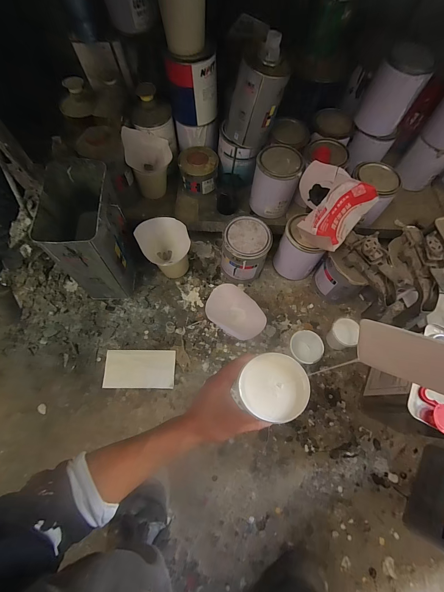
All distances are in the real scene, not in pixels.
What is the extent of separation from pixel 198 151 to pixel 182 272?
11.85 inches

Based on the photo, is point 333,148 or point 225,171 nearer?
point 333,148

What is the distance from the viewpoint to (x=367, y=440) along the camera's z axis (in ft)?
1.85

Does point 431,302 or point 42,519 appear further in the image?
point 431,302

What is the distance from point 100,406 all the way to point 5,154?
0.51 m

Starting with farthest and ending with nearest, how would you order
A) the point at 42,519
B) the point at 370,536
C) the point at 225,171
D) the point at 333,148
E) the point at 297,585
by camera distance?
the point at 225,171 > the point at 333,148 > the point at 370,536 > the point at 297,585 > the point at 42,519

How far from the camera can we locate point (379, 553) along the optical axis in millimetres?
496

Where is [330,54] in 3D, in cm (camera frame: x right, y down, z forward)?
(23.9, -53.3, 59.5)

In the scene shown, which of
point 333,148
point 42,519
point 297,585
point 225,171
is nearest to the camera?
point 42,519

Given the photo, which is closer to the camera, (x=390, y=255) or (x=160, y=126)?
(x=390, y=255)

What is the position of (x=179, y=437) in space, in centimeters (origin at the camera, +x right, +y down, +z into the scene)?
(-5.7, 18.6, 35.7)

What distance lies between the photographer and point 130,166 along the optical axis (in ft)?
2.06

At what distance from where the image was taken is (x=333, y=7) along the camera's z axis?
538mm

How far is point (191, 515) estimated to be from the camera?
50.8 centimetres

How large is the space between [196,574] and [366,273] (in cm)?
63.4

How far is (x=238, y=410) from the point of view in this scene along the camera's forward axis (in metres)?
0.36

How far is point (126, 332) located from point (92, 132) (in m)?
0.45

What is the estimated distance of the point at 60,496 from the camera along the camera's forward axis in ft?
0.98

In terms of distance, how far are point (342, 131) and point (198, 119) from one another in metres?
0.34

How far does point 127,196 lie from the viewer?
657 mm

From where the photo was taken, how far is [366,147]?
68.9 centimetres

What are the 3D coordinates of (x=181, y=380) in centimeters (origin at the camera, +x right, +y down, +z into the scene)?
(-9.0, 18.6, 59.4)

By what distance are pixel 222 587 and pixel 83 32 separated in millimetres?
1078
